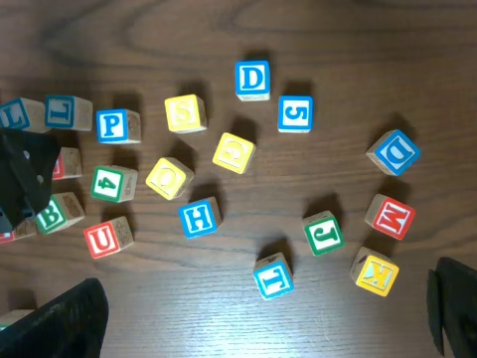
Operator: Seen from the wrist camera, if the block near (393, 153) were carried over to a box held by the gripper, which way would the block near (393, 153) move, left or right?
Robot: Left
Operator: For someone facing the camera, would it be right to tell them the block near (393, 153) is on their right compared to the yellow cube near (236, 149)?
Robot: No
